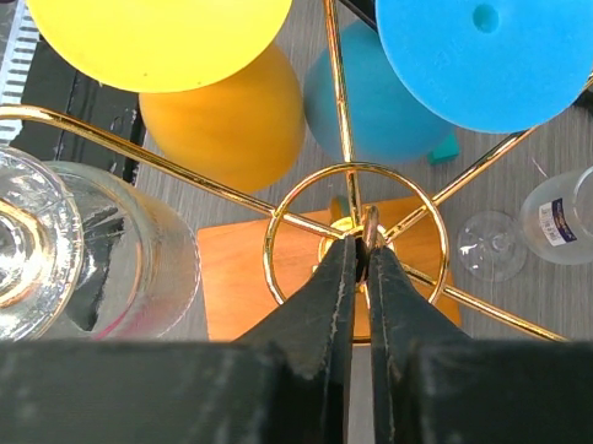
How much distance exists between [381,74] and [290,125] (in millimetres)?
50

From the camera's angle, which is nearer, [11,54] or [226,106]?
[226,106]

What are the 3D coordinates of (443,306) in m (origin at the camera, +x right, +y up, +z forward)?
(0.131, -0.074, 0.461)

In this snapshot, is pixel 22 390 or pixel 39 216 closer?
pixel 22 390

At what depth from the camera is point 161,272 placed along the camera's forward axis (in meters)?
0.19

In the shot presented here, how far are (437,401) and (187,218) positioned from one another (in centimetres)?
47.6

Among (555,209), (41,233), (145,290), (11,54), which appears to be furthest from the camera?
(11,54)

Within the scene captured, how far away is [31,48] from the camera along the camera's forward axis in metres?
0.53

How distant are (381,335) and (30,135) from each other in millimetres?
504

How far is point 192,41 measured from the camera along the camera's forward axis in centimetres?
15.2

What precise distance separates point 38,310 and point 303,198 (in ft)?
1.20

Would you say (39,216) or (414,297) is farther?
(39,216)

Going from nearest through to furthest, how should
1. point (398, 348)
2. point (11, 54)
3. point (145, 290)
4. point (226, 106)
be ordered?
point (398, 348), point (145, 290), point (226, 106), point (11, 54)

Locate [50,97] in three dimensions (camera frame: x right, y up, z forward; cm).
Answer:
(-22.2, 11.5, 51.5)

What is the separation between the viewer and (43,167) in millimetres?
147

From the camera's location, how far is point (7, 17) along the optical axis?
532 mm

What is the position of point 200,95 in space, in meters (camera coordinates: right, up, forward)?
(-0.038, 0.052, 0.221)

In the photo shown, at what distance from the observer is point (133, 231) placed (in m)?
0.17

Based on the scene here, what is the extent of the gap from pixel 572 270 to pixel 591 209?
23.0 centimetres

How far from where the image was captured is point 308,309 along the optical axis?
0.10 meters

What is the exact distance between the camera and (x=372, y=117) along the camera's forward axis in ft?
0.84

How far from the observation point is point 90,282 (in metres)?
0.16

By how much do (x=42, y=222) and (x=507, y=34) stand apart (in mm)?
144
